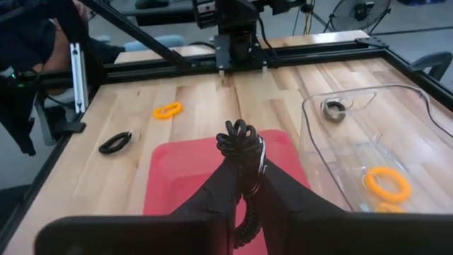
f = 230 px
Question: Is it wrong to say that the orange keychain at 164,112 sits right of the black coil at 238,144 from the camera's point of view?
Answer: Yes

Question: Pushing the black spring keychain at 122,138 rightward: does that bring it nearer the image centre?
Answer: Yes

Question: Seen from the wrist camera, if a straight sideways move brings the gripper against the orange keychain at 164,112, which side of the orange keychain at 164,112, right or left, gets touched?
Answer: Right

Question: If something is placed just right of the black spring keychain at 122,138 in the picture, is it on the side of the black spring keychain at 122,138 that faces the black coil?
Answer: Yes

